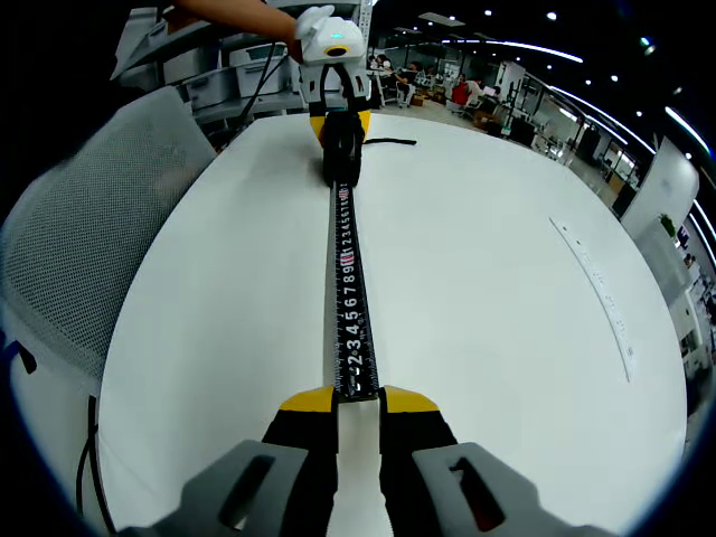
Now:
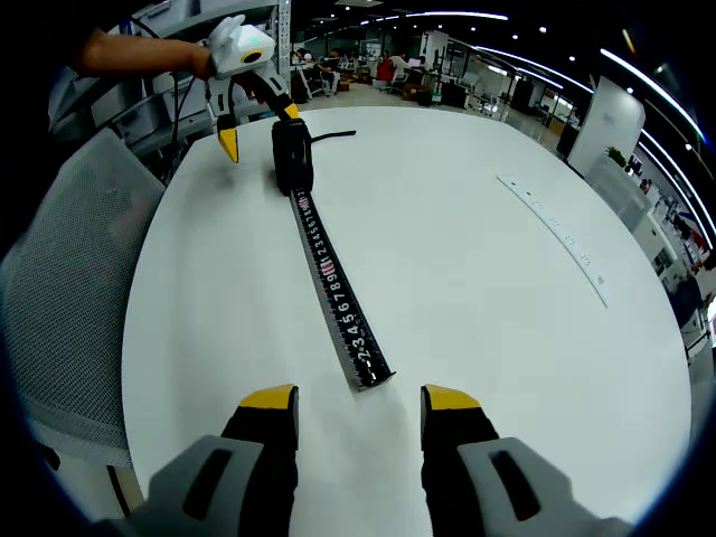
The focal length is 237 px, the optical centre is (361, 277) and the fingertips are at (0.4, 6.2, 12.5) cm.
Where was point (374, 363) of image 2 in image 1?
[363, 372]
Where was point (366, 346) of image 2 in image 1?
[361, 351]
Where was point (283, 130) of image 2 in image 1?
[337, 121]
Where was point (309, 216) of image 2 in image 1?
[344, 206]
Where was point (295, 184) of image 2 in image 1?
[340, 175]
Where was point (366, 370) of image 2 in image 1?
[349, 378]
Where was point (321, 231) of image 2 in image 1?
[352, 222]
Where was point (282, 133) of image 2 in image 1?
[335, 123]
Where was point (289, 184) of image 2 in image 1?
[333, 174]
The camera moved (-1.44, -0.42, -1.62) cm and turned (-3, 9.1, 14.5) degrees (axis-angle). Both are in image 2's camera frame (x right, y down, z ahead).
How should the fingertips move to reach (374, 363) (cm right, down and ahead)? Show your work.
Same point in image 1: (363, 372)
Lens distortion: small
Without the rotation = (363, 372) rotated by (3, -9.1, -14.5) degrees = (348, 360)
Parallax in x = 348 - 374 = -26 px
Pixels from centre = 348 - 361 = -13 px
Depth = (focal length · move right - pixels from centre · move ahead) / parallax = (237 · (-1.44) - (-13) · (-1.62)) / (-26) = (-341.28 - 21.06) / (-26) = -362.34 / (-26) = 13.9 cm
Right of the camera ≈ 0.8 cm
Down from the camera ≈ 5.3 cm
Offset = (right, down, depth) - fingertips = (0.8, 5.3, 13.9) - (0.4, 6.2, 12.5) = (0.4, -0.9, 1.4) cm
Between the fingers? maybe
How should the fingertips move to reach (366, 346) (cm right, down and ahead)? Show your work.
Same point in image 1: (361, 351)
Lens distortion: small
Without the rotation = (361, 351) rotated by (3, -9.1, -14.5) degrees = (341, 341)
Parallax in x = 341 - 366 = -25 px
Pixels from centre = 341 - 361 = -20 px
Depth = (focal length · move right - pixels from centre · move ahead) / parallax = (237 · (-1.44) - (-20) · (-1.62)) / (-25) = (-341.28 - 32.4) / (-25) = -373.68 / (-25) = 14.9 cm
Right of the camera ≈ 0.3 cm
Down from the camera ≈ 4.5 cm
Offset = (right, down, depth) - fingertips = (0.3, 4.5, 14.9) - (0.4, 6.2, 12.5) = (-0.1, -1.7, 2.4) cm
Between the fingers? no
